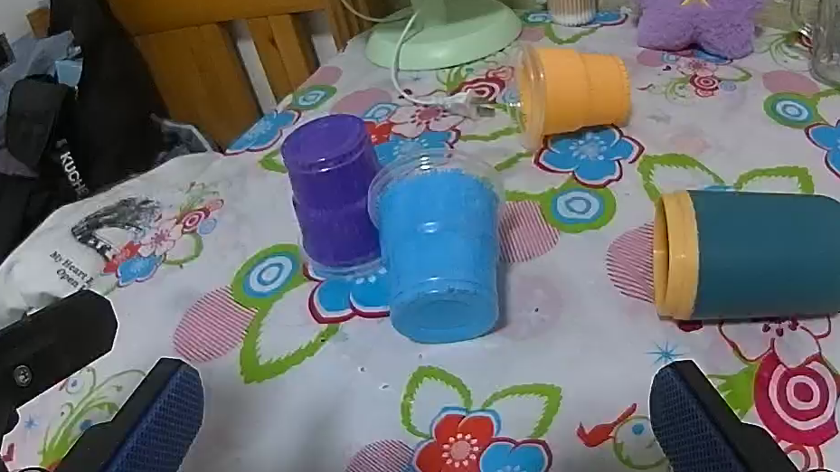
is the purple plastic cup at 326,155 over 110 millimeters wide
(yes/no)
no
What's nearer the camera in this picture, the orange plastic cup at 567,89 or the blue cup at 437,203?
the blue cup
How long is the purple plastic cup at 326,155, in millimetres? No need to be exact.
94 millimeters
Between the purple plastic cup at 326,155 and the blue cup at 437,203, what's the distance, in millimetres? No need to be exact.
73 millimeters
